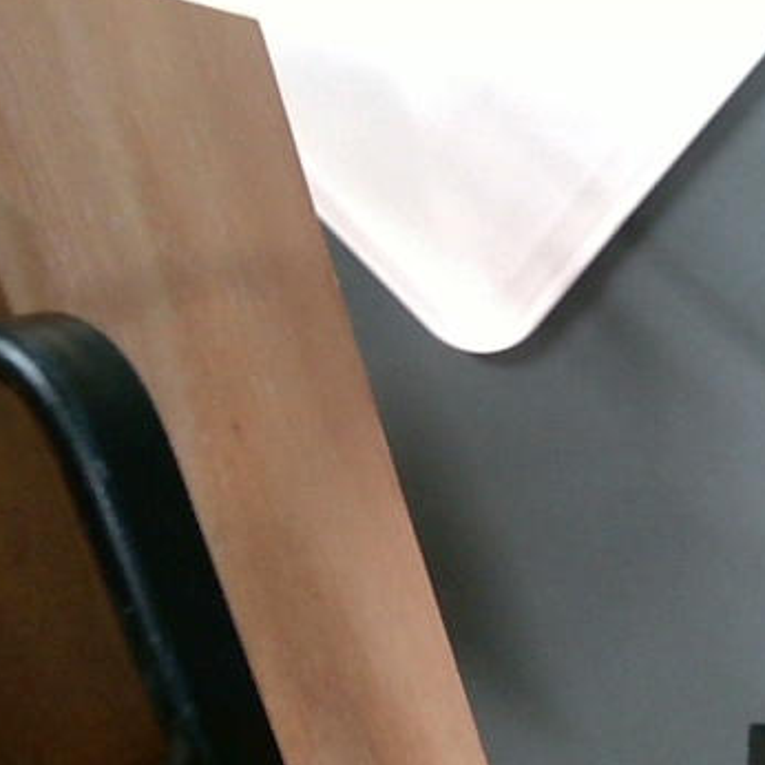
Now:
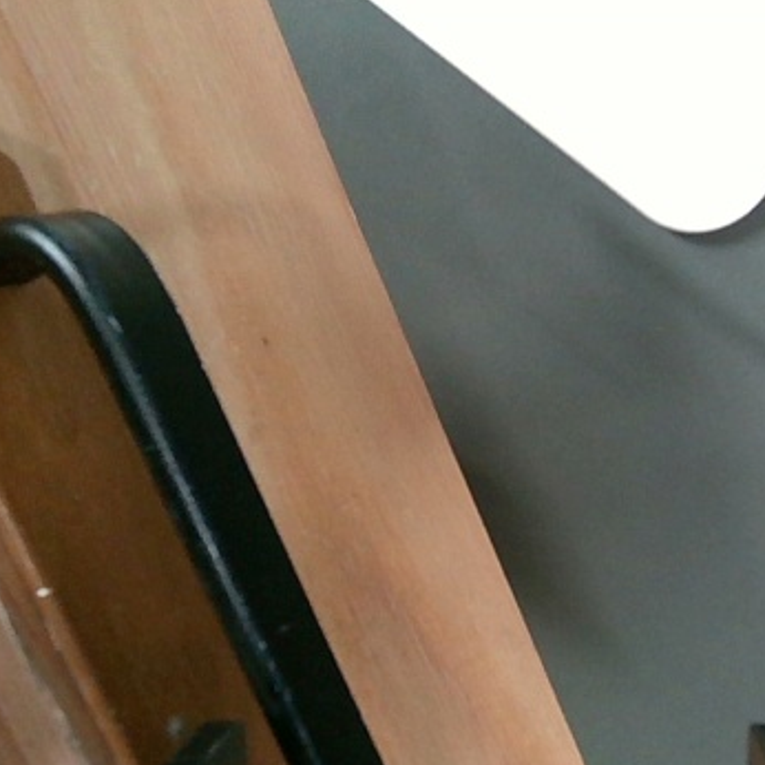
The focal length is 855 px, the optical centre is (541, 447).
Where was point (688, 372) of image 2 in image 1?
[462, 477]
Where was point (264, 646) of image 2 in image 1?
moved
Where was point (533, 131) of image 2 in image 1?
[337, 235]
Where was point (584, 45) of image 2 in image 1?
[386, 166]
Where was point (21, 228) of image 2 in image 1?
moved
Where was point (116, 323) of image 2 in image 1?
moved
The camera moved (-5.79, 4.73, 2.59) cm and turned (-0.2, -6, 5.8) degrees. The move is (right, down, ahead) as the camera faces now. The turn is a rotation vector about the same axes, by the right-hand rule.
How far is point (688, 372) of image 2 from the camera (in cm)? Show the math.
Match in image 1: (462, 477)
Lens distortion: small
With the camera's turn undone = (462, 477) rotated by (0.2, 6, -5.8) degrees = (555, 477)
Shift in x = 555 - 688 = -133 px
Pixels from centre = 555 - 541 = 14 px
Depth = (focal length · move right - pixels from centre · move ahead) / shift = (855 · (-5.79) - 14 · 2.59) / (-133) = (-4950.45 - 36.26) / (-133) = -4986.71 / (-133) = 37.5 cm
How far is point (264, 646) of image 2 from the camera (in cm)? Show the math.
Match in image 1: it moved, so can't triangulate
Depth ≈ 13.1 cm
